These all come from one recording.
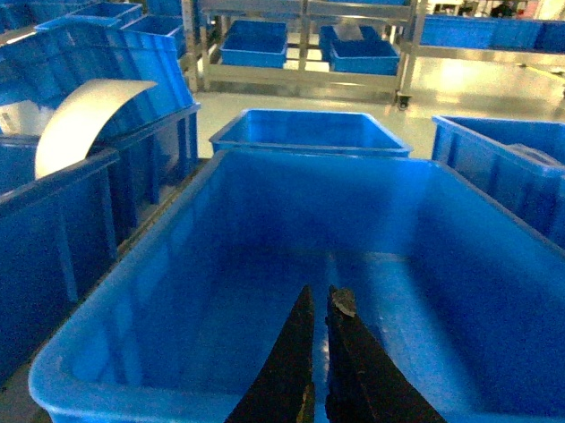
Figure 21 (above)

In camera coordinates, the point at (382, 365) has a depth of 0.07m.
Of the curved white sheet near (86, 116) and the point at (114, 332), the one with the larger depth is the curved white sheet near (86, 116).
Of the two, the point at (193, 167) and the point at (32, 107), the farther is the point at (193, 167).
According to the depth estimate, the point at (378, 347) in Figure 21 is 0.08m from the camera.
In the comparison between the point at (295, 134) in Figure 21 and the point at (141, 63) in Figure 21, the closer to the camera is the point at (141, 63) in Figure 21.
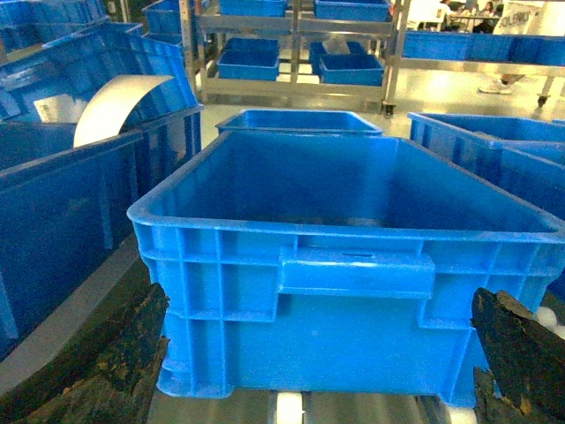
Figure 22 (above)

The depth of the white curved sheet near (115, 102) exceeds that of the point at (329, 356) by 0.28m.
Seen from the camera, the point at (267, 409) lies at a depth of 0.33m.
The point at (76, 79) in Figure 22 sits 0.61m from the camera.
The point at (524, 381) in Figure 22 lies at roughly 0.08m from the camera.
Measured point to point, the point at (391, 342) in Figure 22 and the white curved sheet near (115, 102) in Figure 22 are 0.54m apart.
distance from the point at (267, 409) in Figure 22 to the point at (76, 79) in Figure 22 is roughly 0.62m
